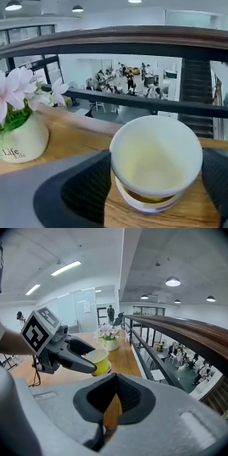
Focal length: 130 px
(1) Is the spot at pixel (205, 19) less than 1.5 metres away from where the picture was taken?
[A] Yes [B] No
Solution: [B] No
(2) what's the real distance the yellow cup at (156, 162) to the spot at pixel (96, 146)
[A] 0.38 metres [B] 0.20 metres
Solution: [B] 0.20 metres
(3) camera distance: the spot at pixel (130, 38) less than the yellow cup at (156, 162)?
[A] Yes [B] No
Solution: [B] No
(4) distance from camera to the spot at pixel (96, 146)?
[A] 0.41 metres [B] 0.29 metres
Solution: [B] 0.29 metres
(5) What's the z-distance of the spot at pixel (118, 59) from the camera?
[A] 7.21 metres [B] 10.34 metres [C] 5.03 metres [D] 14.83 metres
Solution: [C] 5.03 metres
(6) So how far away from us is the spot at pixel (219, 144) in this picture?
[A] 0.36 metres [B] 0.95 metres [C] 0.59 metres [D] 0.22 metres
Solution: [D] 0.22 metres
(7) Compared to the spot at pixel (179, 38), how much farther from the lens is the spot at pixel (89, 48)?
[A] 0.14 metres [B] 0.30 metres [C] 0.20 metres [D] 0.09 metres
Solution: [A] 0.14 metres
